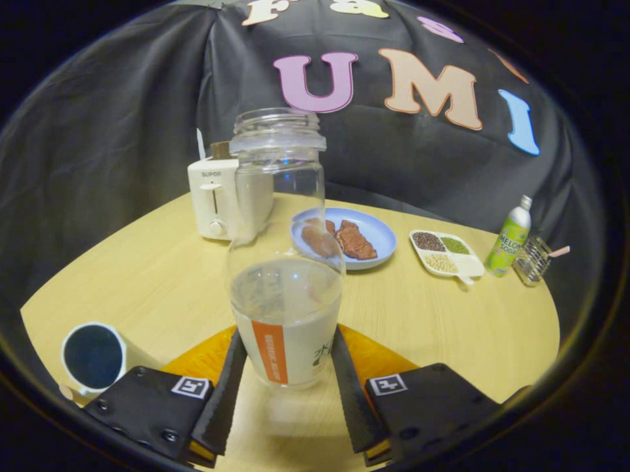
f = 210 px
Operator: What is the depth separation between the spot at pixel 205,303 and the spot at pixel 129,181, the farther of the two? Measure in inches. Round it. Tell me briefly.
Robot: Roughly 9 inches.
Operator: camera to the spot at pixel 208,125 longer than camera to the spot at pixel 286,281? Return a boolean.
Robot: True
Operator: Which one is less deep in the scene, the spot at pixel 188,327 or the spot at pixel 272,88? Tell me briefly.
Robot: Pretty sure it's the spot at pixel 188,327.
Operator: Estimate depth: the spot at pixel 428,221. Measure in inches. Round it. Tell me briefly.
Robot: Around 21 inches.
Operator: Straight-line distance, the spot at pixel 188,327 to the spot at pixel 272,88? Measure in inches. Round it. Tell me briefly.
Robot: Approximately 33 inches.
